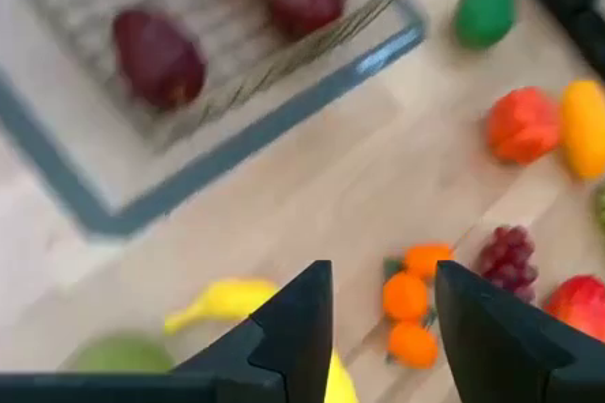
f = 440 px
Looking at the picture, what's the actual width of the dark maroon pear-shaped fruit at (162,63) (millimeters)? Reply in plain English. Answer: In reality, the dark maroon pear-shaped fruit at (162,63) is 57 mm wide.
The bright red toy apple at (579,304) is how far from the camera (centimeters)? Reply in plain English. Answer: The bright red toy apple at (579,304) lies at roughly 42.5 cm from the camera.
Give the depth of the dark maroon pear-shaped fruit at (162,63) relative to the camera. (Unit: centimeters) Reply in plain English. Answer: The range from the camera to the dark maroon pear-shaped fruit at (162,63) is 33.5 cm.
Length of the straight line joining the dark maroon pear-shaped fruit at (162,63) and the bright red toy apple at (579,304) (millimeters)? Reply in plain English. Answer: The estimated distance from the bright red toy apple at (579,304) to the dark maroon pear-shaped fruit at (162,63) is 430 mm.
